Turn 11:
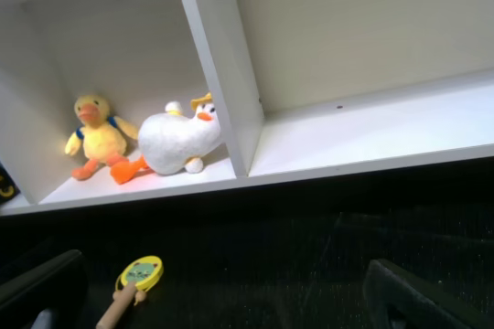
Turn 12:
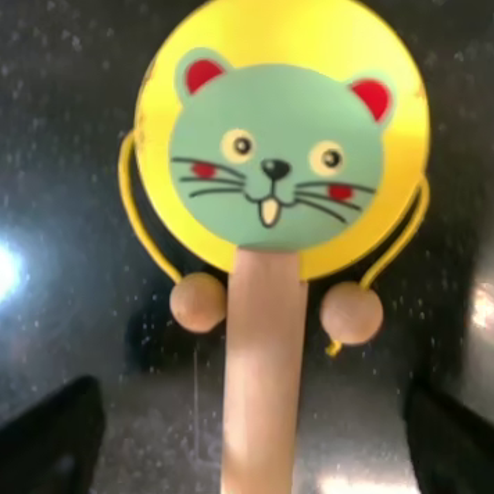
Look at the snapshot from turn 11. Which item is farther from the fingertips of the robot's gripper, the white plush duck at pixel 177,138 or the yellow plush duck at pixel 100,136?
The yellow plush duck
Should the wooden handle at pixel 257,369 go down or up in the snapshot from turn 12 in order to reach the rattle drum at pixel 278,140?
Up
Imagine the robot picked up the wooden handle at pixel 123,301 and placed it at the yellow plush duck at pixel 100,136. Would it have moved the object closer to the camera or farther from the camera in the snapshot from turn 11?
Farther
